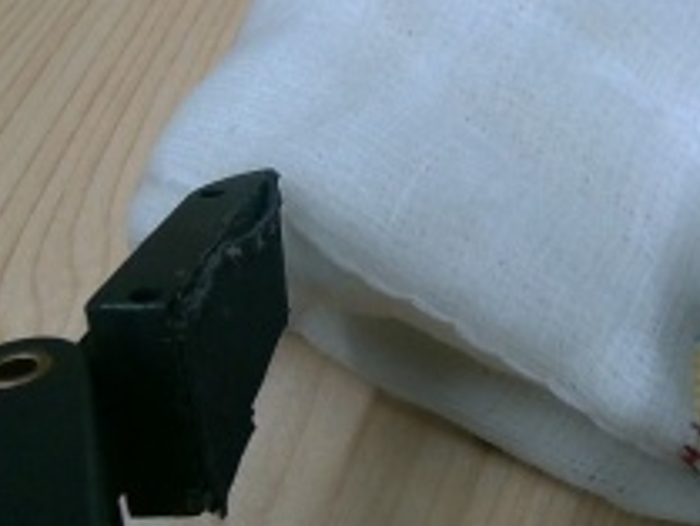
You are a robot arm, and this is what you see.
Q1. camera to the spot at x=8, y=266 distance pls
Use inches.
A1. 5.9 inches

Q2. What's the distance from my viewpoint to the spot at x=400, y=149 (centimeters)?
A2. 10.2 centimeters

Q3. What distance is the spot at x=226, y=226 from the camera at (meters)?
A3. 0.084 meters

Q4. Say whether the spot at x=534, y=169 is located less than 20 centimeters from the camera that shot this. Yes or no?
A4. yes

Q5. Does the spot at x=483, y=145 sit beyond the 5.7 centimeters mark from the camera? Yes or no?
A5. yes

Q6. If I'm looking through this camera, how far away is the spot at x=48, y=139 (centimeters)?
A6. 16.1 centimeters

